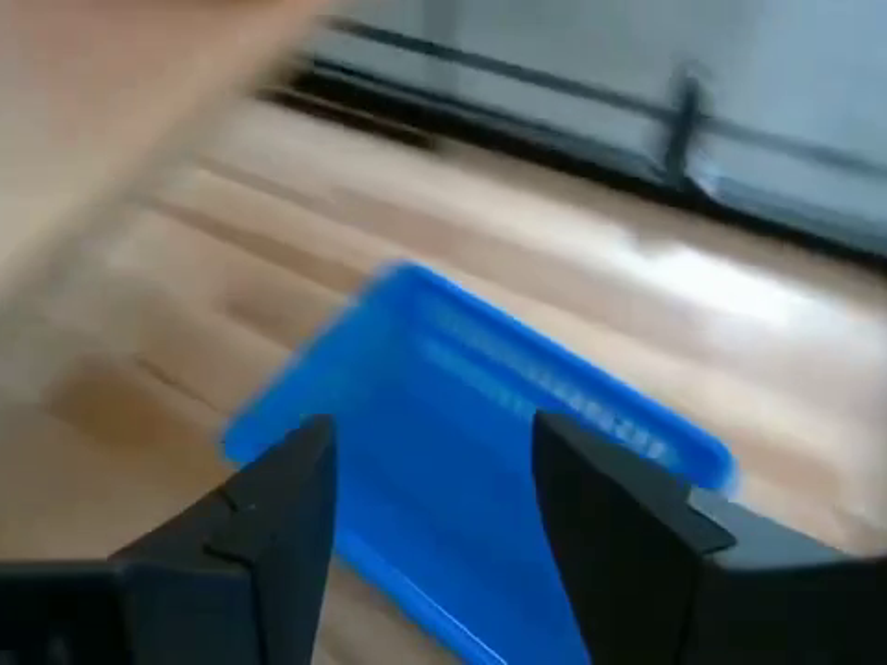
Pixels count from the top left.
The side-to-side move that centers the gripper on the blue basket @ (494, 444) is 3.8 centimeters right.
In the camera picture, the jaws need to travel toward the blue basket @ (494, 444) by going down.
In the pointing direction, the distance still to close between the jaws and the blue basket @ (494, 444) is 14.8 centimeters.
